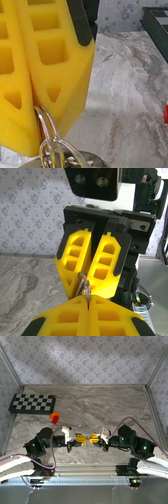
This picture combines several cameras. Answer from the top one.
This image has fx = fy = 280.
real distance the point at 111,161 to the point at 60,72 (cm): 39
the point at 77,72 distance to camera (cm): 10
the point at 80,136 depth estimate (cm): 49
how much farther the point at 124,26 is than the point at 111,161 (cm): 38
